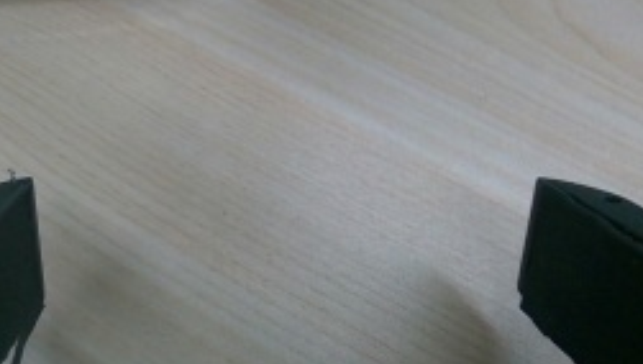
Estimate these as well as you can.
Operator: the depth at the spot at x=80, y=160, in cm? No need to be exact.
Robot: 11 centimetres.
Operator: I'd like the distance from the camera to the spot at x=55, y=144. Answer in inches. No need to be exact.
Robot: 5 inches.
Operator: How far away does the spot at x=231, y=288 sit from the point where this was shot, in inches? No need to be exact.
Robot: 4 inches.
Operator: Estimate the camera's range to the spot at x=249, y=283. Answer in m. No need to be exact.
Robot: 0.11 metres.
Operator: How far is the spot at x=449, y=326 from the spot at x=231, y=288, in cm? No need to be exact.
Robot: 4 centimetres.
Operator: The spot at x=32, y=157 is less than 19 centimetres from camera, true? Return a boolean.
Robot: True
